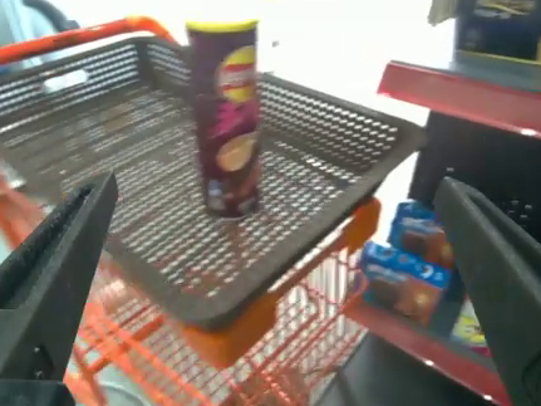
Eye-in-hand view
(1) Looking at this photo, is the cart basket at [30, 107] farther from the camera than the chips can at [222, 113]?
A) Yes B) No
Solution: A
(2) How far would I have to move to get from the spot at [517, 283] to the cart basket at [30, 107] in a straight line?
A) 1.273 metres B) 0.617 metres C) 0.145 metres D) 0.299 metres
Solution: B
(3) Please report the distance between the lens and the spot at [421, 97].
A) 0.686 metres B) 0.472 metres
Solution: B
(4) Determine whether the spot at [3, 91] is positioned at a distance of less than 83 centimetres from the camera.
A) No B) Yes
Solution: B
